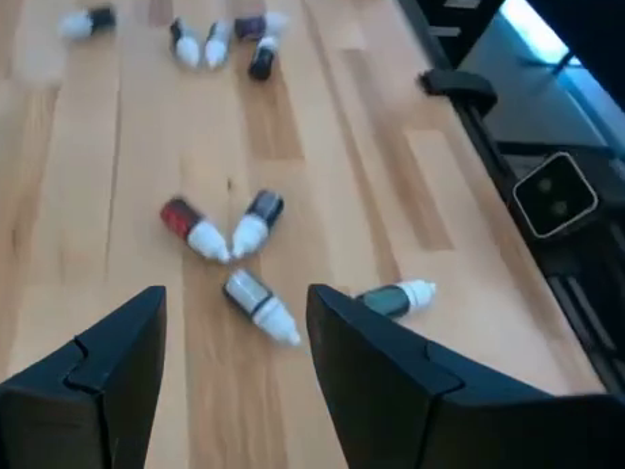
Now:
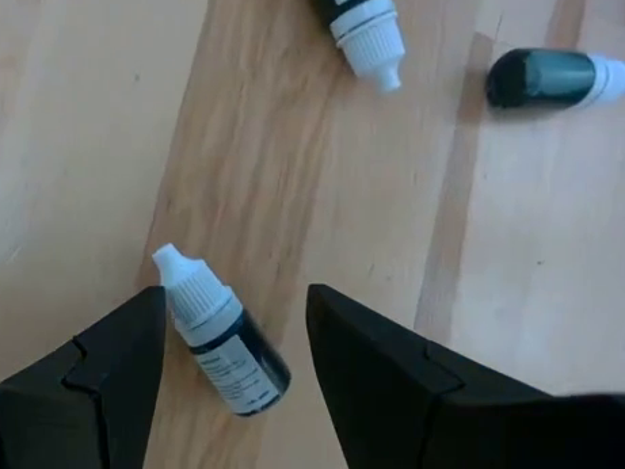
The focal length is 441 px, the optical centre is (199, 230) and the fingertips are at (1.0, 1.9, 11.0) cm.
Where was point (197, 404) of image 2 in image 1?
out of view
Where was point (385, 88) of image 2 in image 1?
[294, 343]
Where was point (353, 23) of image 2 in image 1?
[262, 316]
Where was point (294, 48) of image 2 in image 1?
[238, 337]
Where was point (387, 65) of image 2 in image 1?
[288, 333]
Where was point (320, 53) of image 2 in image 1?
[254, 335]
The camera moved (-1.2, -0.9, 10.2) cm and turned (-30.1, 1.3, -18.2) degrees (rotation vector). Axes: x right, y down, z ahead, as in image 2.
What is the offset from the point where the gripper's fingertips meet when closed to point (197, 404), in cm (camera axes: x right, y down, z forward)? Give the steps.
In image 1: out of view, so can't triangulate
Estimated depth ≈ 12.5 cm
Right of the camera = (x - centre x) × depth / focal length = (197 - 199) × 12.5 / 441 = -0.1 cm
Down from the camera = (y - centre y) × depth / focal length = (404 - 230) × 12.5 / 441 = 4.9 cm
From the fingertips = (right, down, depth) - fingertips = (-0.1, 4.9, 12.5) - (1.0, 1.9, 11.0) = (-1.1, 3.0, 1.5) cm
Between the fingers? no
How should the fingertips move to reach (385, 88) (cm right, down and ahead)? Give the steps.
In image 1: (294, 343)
Lens distortion: small
Corrected for the turn = (294, 343) rotated by (30.1, -1.3, 18.2) degrees = (280, 133)
Parallax in x = 280 - 385 = -105 px
Pixels from centre = 280 - 199 = 81 px
Depth = (focal length × move right - pixels from centre × move ahead) / parallax = (441 × (-1.2) - 81 × 10.2) / (-105) = (-529.2 - 826.2) / (-105) = -1355.4 / (-105) = 12.9 cm
Right of the camera = (x - centre x) × depth / focal length = (385 - 199) × 12.9 / 441 = 5.4 cm
Down from the camera = (y - centre y) × depth / focal length = (88 - 230) × 12.9 / 441 = -4.2 cm
From the fingertips = (right, down, depth) - fingertips = (5.4, -4.2, 12.9) - (1.0, 1.9, 11.0) = (4.4, -6.1, 1.9) cm
Between the fingers? no
